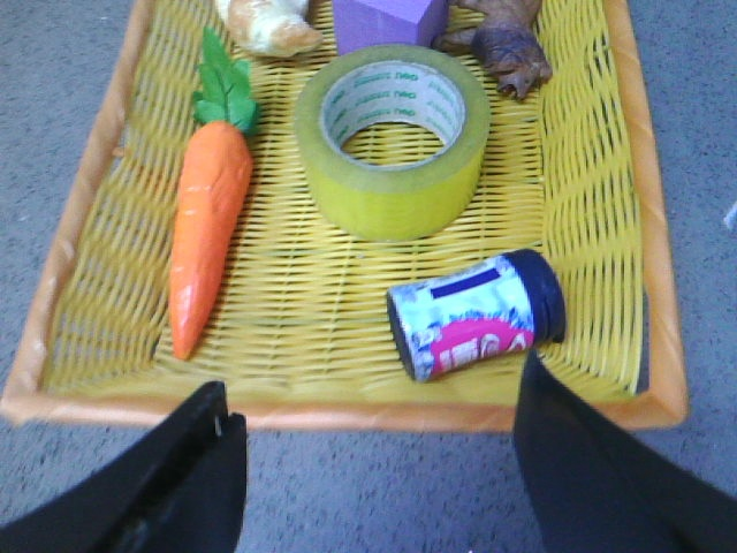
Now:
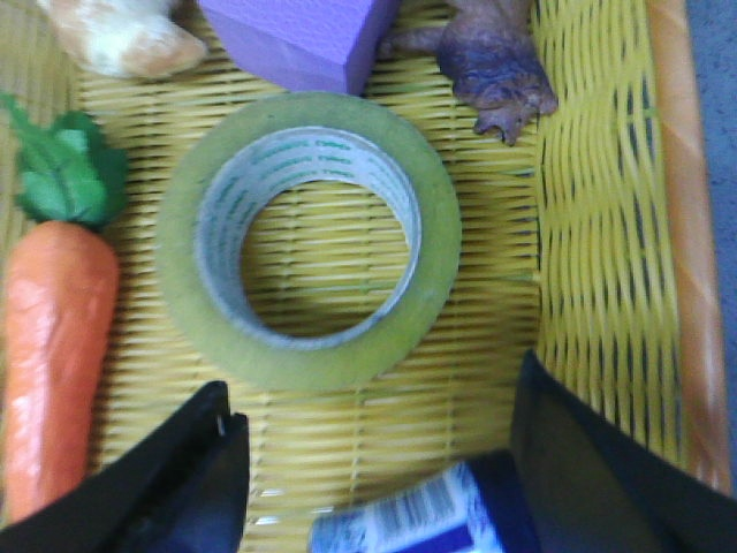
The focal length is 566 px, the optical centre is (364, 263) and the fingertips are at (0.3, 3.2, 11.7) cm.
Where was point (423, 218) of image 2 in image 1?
[466, 105]
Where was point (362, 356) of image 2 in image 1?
[426, 174]
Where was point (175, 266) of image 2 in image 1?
[307, 127]
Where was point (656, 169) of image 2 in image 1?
[612, 75]
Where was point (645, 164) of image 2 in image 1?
[606, 75]
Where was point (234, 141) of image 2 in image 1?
[345, 67]
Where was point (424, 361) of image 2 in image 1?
[462, 227]
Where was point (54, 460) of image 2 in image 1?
[207, 258]
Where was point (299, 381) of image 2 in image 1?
[385, 187]
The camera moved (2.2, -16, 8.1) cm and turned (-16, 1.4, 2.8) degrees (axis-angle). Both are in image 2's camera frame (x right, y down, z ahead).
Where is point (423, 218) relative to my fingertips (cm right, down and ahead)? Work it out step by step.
Match in image 1: (466, 105)
Lens distortion: small
Without the rotation = (466, 105) rotated by (16, -1.4, -2.8) degrees = (451, -89)
Shift in y = -89 − 218 = -307 px
Pixels from centre = -89 − 263 = -352 px
Depth = (focal length × move down − pixels from centre × move ahead) / shift = (566 × (-16) − (-352) × 8.1) / (-307) = (-9056 − (-2851.2)) / (-307) = -6204.8 / (-307) = 20.2 cm
Right of the camera = (x − centre x) × depth / focal length = (423 − 364) × 20.2 / 566 = 2.1 cm
Down from the camera = (y − centre y) × depth / focal length = (218 − 263) × 20.2 / 566 = -1.6 cm
From the fingertips = (right, down, depth) − fingertips = (2.1, -1.6, 20.2) − (0.3, 3.2, 11.7) = (1.8, -4.8, 8.5) cm
Between the fingers? no
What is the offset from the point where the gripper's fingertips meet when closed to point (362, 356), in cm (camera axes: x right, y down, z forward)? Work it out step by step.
Match in image 1: (426, 174)
Lens distortion: small
Without the rotation = (426, 174) rotated by (16, -1.4, -2.8) degrees = (408, -3)
Shift in y = -3 − 356 = -359 px
Pixels from centre = -3 − 263 = -266 px
Depth = (focal length × move down − pixels from centre × move ahead) / shift = (566 × (-16) − (-266) × 8.1) / (-359) = (-9056 − (-2154.6)) / (-359) = -6901.4 / (-359) = 19.2 cm
Right of the camera = (x − centre x) × depth / focal length = (362 − 364) × 19.2 / 566 = -0.1 cm
Down from the camera = (y − centre y) × depth / focal length = (356 − 263) × 19.2 / 566 = 3.2 cm
From the fingertips = (right, down, depth) − fingertips = (-0.1, 3.2, 19.2) − (0.3, 3.2, 11.7) = (-0.4, 0.0, 7.5) cm
Between the fingers? no
